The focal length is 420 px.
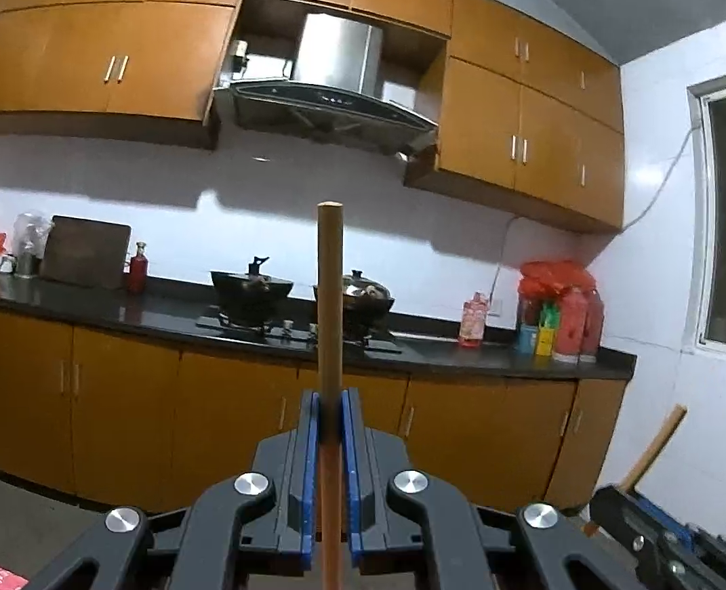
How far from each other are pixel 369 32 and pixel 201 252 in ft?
3.96

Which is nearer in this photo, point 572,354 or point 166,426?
point 166,426

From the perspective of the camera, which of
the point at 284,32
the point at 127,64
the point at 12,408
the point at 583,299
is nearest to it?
the point at 12,408

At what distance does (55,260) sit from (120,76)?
2.801 ft

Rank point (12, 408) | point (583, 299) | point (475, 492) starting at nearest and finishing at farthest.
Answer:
point (12, 408) < point (475, 492) < point (583, 299)

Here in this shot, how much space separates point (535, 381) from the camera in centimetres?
154.1

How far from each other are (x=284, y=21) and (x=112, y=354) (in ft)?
5.07

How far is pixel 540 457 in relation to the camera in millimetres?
1586

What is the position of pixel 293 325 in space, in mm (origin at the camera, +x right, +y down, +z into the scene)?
(-251, 111, 1512)

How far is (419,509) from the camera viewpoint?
7.0 centimetres

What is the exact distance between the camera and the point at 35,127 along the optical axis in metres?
1.35

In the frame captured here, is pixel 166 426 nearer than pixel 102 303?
Yes

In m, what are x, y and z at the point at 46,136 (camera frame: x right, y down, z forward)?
(-1.515, -0.780, 1.488)

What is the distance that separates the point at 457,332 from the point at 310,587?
4.432 ft

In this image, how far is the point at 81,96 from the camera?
3.960 ft

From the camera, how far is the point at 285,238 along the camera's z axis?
5.962 feet

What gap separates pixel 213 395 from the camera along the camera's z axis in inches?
48.72

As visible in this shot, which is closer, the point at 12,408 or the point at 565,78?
the point at 12,408

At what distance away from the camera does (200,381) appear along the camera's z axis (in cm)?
122.4

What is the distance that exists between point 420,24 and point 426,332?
1426 millimetres

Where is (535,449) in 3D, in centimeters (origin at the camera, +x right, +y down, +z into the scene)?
(73.8, 64.5, 157.4)

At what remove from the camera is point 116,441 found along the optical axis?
1162mm

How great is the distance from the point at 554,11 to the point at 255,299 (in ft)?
7.15
